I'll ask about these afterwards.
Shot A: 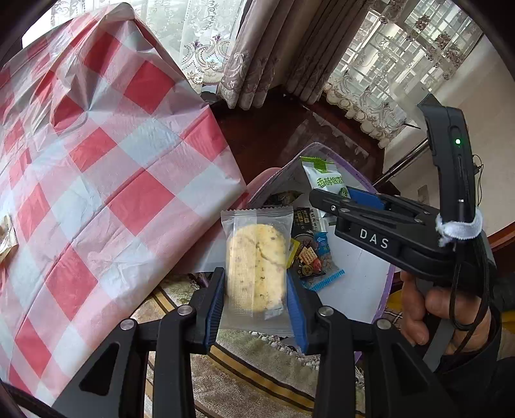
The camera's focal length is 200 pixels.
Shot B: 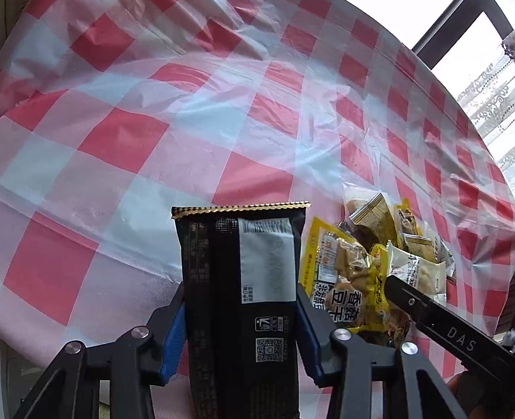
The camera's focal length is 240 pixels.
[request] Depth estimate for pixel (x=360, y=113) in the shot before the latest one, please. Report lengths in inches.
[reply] 49.5 inches
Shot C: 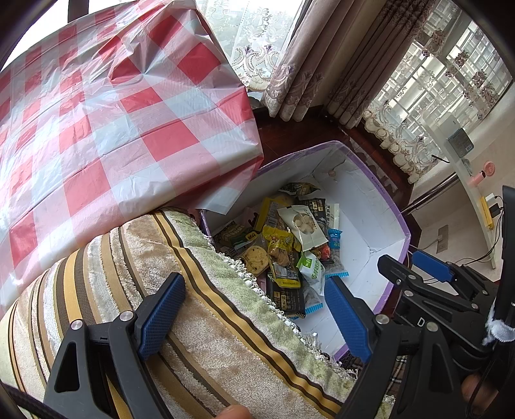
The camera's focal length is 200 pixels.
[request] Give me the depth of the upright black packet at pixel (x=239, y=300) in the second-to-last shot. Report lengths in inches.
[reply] 3.7 inches
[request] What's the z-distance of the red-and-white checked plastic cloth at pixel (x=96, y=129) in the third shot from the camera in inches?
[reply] 7.1 inches
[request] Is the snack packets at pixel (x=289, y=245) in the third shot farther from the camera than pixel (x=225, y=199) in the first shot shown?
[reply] yep
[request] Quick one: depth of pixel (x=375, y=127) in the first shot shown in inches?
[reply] 49.7 inches
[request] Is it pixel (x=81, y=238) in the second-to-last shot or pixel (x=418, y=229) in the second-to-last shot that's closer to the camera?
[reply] pixel (x=81, y=238) in the second-to-last shot
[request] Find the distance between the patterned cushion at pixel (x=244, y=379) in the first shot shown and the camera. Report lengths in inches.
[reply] 4.0 inches
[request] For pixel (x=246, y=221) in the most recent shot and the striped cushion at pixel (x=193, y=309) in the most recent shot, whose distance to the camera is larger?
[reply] pixel (x=246, y=221) in the most recent shot
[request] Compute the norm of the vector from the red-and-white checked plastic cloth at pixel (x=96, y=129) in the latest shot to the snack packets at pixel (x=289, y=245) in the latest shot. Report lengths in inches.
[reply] 12.9 inches
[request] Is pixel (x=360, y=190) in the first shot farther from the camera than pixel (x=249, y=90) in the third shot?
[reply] nope
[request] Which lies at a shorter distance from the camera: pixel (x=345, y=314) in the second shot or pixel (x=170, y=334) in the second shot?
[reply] pixel (x=170, y=334) in the second shot
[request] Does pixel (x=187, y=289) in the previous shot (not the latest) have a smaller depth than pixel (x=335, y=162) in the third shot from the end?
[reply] yep
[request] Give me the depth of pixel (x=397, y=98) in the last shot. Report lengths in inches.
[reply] 39.2 inches
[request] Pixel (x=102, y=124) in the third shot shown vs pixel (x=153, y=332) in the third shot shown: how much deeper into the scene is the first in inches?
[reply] 4.7 inches
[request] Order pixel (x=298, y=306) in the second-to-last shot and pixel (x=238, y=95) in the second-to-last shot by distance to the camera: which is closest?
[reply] pixel (x=298, y=306) in the second-to-last shot
